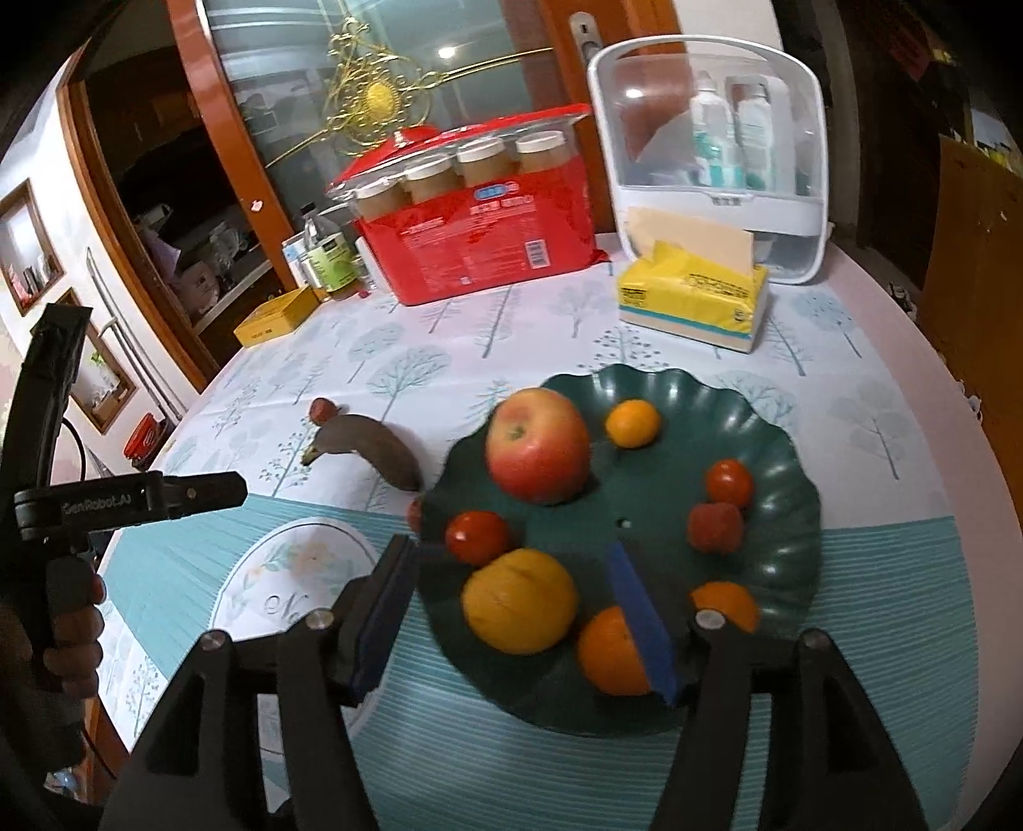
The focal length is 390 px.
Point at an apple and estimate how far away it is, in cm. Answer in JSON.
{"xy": [538, 445], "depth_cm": 21.2}
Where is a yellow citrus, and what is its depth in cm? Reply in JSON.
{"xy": [518, 598], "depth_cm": 15.9}
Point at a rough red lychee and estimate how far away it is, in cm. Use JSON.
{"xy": [715, 526], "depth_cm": 17.0}
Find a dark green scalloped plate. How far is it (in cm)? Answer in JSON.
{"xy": [777, 442], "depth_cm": 20.3}
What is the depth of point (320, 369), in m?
0.475
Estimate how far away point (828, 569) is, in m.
0.163
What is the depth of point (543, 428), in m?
0.213
